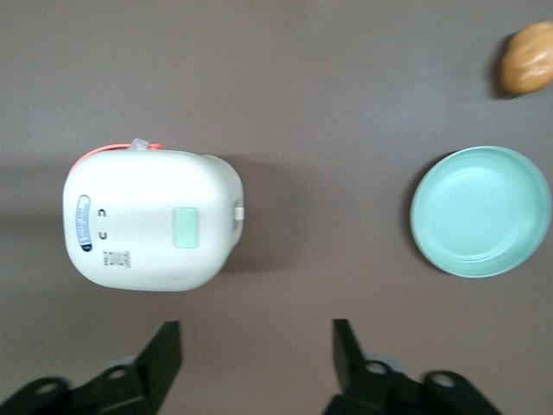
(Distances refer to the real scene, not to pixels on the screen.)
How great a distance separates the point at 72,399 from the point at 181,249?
0.274 metres

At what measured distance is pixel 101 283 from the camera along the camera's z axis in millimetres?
389

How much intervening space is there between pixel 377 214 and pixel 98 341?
528 millimetres

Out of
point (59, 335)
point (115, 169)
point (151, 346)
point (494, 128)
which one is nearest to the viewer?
point (151, 346)

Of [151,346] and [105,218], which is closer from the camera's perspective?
[151,346]

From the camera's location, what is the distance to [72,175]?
0.361 m

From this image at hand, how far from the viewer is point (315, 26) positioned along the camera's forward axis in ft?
1.620

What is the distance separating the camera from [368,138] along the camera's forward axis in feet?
1.678

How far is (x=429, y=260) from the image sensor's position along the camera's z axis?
0.509 metres

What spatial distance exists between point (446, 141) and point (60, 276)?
67.4 cm

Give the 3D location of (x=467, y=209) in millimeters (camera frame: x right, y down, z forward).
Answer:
(285, 2, 505)

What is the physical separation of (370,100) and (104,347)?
61.3cm

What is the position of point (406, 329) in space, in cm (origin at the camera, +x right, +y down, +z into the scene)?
(20.9, 20.2, 54.9)

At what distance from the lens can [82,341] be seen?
58.5 cm

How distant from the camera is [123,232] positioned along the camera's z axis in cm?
36.1

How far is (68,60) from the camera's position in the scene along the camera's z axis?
0.522m

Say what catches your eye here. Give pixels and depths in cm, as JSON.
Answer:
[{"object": "cooker", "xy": [151, 219], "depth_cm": 35.8}]

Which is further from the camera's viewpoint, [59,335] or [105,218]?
[59,335]
